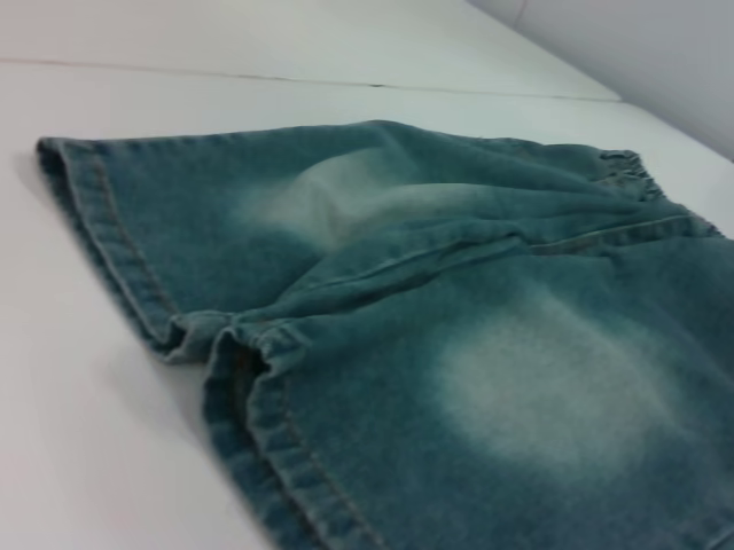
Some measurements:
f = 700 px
The camera is separated from the shorts at column 458, row 321 by 34.2 cm.
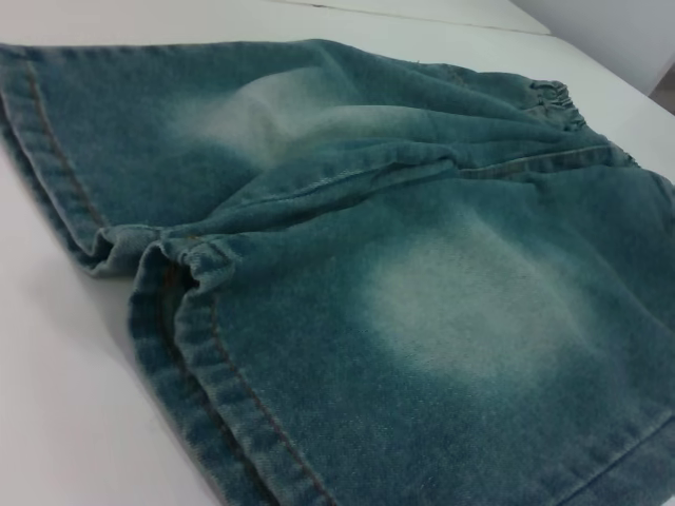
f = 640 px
The camera is separated from the shorts at column 423, row 295 by 30.9 cm.
